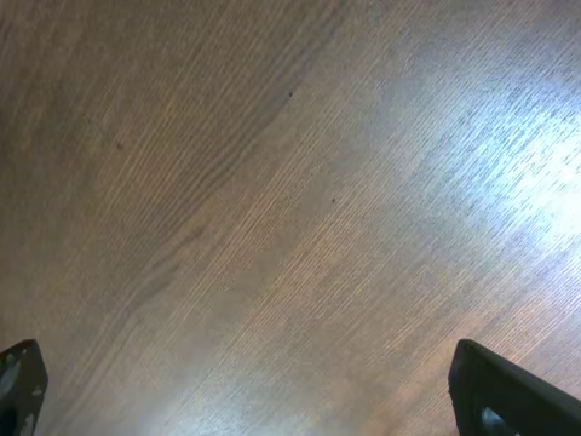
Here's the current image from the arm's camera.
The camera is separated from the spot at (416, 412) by 14.4 inches.
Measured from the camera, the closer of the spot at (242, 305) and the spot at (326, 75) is the spot at (326, 75).
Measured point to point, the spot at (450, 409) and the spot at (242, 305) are 8.5 inches apart.
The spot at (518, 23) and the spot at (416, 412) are 12.5 inches apart.
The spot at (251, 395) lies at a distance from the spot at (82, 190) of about 8.8 inches.
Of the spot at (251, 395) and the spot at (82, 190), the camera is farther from the spot at (251, 395).
